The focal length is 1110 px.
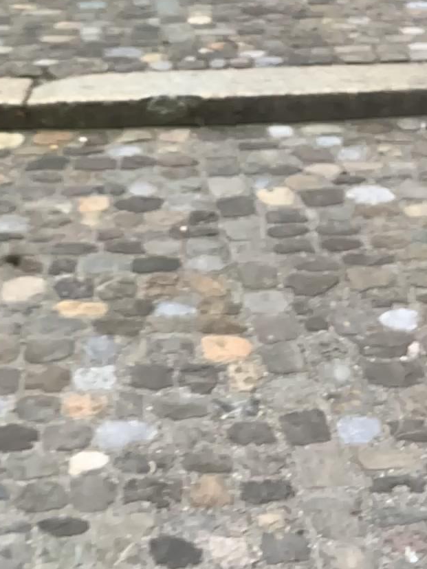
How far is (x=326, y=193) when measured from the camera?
2.84m

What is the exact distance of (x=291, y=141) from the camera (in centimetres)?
309

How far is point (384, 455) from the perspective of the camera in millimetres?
2044

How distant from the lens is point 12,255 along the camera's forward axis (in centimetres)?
257

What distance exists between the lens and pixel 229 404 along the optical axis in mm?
2155

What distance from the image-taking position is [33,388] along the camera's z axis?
217cm

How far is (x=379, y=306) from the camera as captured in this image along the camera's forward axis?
2.42 meters

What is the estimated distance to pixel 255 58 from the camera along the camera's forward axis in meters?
3.46

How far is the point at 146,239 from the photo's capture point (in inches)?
104
